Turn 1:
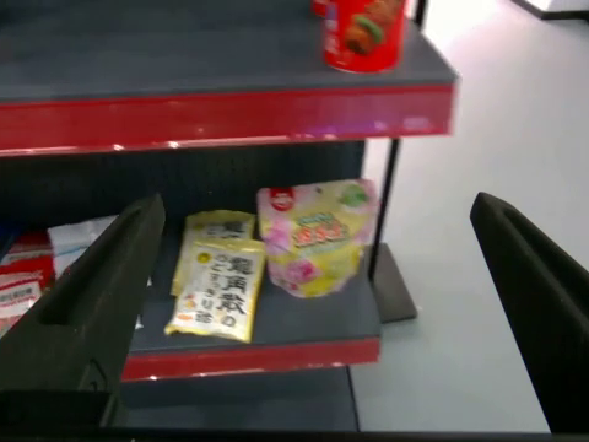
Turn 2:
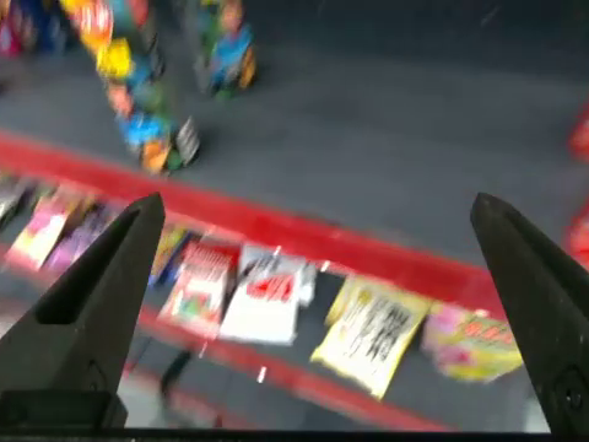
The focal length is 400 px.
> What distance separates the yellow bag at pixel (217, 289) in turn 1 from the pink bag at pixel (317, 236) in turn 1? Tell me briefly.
7.6 inches
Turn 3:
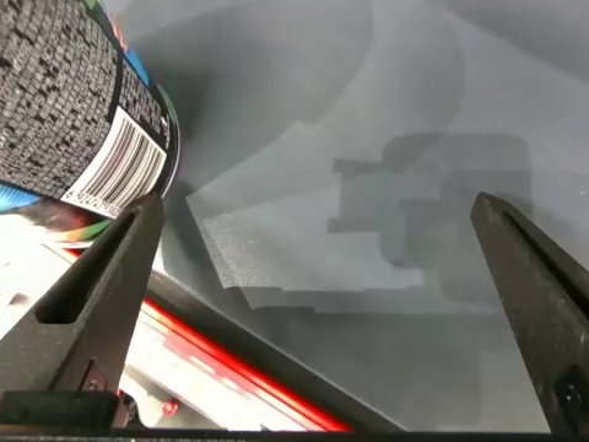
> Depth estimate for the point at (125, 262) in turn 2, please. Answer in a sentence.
The point at (125, 262) in turn 2 sits about 3.7 inches away.
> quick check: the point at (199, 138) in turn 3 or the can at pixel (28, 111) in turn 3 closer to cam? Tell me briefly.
Looks like the can at pixel (28, 111) in turn 3.
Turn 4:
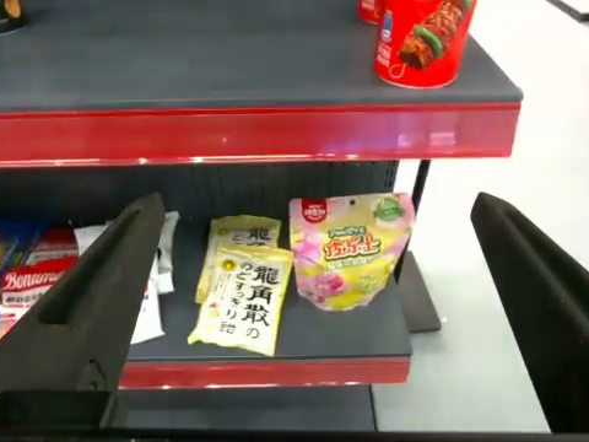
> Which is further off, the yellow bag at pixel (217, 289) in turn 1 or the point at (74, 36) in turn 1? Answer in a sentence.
It's the yellow bag at pixel (217, 289) in turn 1.
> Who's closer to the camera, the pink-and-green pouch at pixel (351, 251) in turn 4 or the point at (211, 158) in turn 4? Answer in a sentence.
The point at (211, 158) in turn 4 is closer to the camera.
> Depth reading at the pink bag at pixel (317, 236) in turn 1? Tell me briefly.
About 24.6 inches.
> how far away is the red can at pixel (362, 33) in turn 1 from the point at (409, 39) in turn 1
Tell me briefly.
About 3.9 inches.
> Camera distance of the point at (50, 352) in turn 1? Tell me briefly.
Somewhere near 2.7 inches.
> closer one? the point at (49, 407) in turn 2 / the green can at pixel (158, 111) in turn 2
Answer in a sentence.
It looks like the point at (49, 407) in turn 2 is nearer.
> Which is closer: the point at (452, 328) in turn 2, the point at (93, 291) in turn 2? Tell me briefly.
Going with the point at (93, 291) in turn 2.
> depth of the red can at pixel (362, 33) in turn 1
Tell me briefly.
Roughly 12.6 inches from the viewpoint.
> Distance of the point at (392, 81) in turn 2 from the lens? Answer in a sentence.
It's roughly 19.4 inches from the lens.
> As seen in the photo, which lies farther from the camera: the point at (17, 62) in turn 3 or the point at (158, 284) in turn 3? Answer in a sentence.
The point at (158, 284) in turn 3 is more distant.
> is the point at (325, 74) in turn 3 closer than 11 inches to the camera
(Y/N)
Y.
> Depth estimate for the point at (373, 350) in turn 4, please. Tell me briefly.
Somewhere near 24.9 inches.
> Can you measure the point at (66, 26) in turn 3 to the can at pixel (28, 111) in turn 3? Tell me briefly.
Straight line: 0.7 inches.
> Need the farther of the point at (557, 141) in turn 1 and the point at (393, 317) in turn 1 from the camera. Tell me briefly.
The point at (557, 141) in turn 1.
